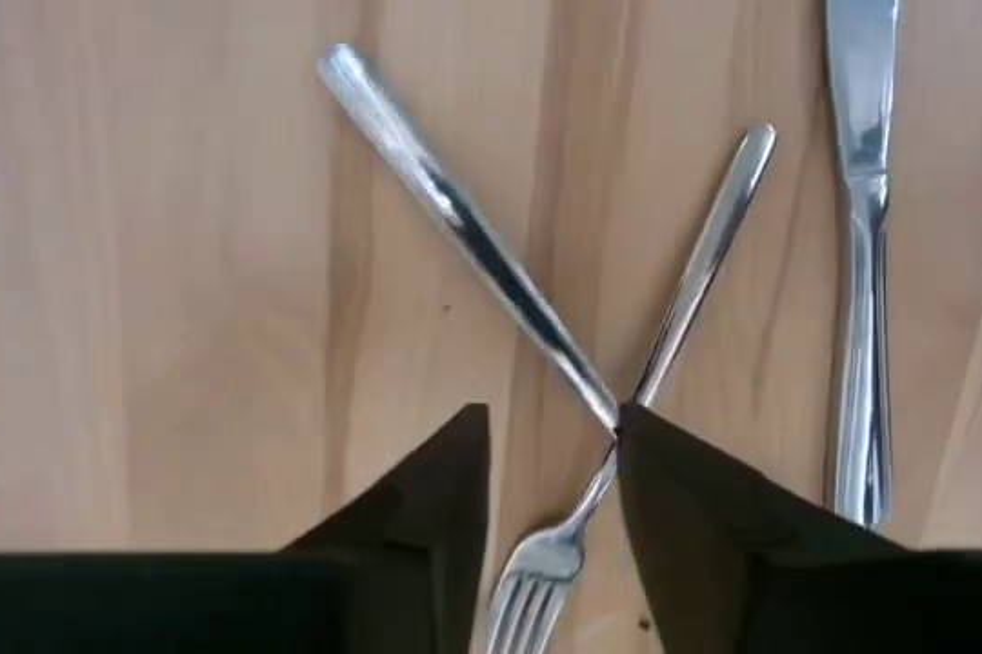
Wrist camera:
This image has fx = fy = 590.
Q1. pointing line of jaws within 2 inches of the thin-handled fork at (546, 562)
A1. no

